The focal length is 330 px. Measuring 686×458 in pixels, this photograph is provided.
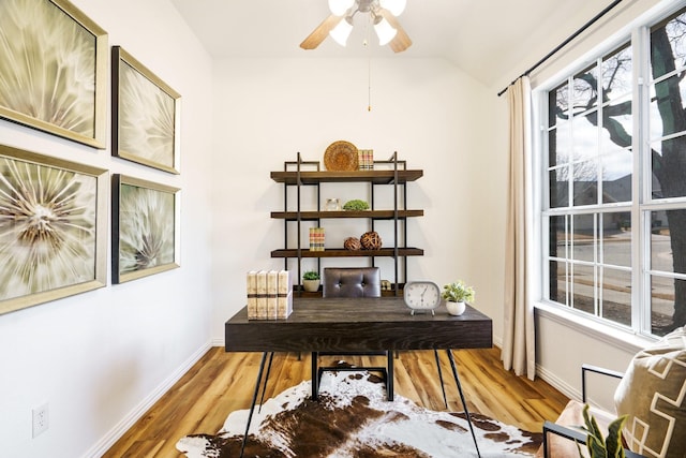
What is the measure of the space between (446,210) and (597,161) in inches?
58.7

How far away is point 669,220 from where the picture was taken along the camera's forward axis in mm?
1820

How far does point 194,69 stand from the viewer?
3.13m

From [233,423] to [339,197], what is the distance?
227 centimetres

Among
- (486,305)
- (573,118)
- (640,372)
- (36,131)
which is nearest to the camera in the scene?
(640,372)

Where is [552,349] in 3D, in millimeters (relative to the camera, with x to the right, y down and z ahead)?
(1643, 941, 2584)

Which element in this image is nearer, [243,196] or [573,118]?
[573,118]

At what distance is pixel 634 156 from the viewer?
1.96 m

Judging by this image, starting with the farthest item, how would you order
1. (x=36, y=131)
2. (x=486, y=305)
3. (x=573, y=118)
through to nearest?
(x=486, y=305) > (x=573, y=118) > (x=36, y=131)

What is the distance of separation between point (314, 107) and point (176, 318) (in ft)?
8.15

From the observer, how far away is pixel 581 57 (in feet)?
7.55

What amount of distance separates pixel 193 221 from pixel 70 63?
165 centimetres

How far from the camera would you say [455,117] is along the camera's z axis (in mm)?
3625

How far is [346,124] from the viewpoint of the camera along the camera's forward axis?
3613 millimetres

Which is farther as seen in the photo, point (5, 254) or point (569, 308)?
point (569, 308)

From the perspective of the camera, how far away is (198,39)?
10.6ft

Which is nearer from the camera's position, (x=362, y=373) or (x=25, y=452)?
(x=25, y=452)

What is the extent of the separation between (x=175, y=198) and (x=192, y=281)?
32.2 inches

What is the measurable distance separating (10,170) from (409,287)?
194 centimetres

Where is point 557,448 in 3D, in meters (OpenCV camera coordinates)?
(0.80, 0.82, 1.23)

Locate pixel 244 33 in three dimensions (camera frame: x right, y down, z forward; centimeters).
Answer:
(-95, -188, 318)

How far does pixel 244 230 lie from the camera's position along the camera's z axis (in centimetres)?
357

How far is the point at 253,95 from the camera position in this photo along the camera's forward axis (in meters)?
3.59
